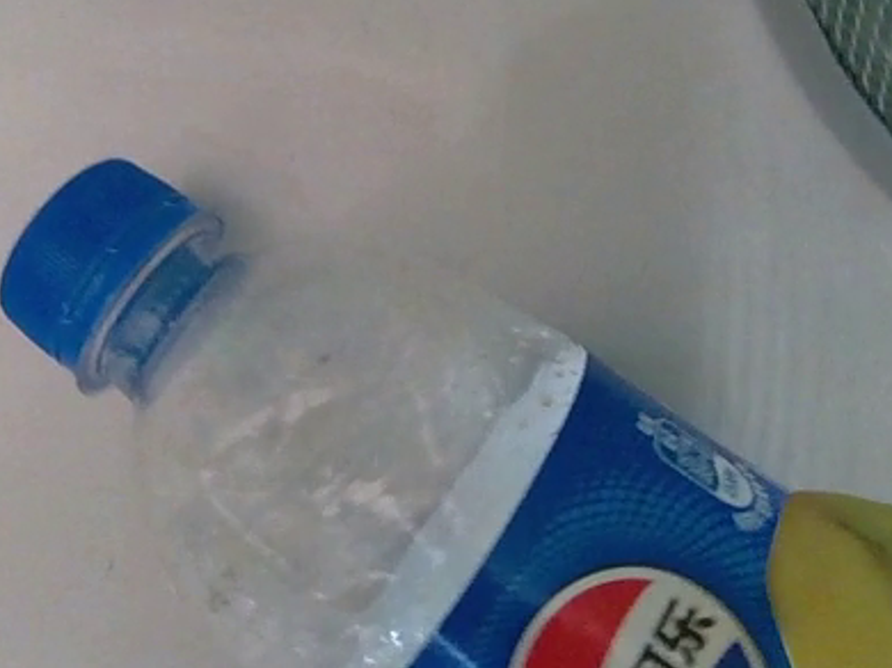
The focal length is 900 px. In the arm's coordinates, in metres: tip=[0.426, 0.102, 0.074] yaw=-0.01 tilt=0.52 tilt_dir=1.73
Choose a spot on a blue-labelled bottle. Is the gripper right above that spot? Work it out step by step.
Blue-labelled bottle: pixel (442, 529)
Spot straight below the gripper: (337, 509)
Gap right in the image: about 0.012 m
Gap up in the image: about 0.000 m
Image right, in the arm's axes = (cos(yaw), sin(yaw)) = (cos(-0.01), sin(-0.01)) = (1.000, -0.010)
Image up, in the arm's axes = (-sin(yaw), cos(yaw)) = (0.010, 1.000)
Move = gap right * image right + gap up * image up = 0.012 * (1.000, -0.010) + 0.000 * (0.010, 1.000) = (0.012, 0.000) m
Goal = tip + move = (0.426, 0.102) + (0.012, 0.000) = (0.438, 0.102) m
Length of the move = sqrt(0.012^2 + 0.000^2) = 0.012 m
Lined up (within 0.02 m)? 0.012 < 0.02, so yes
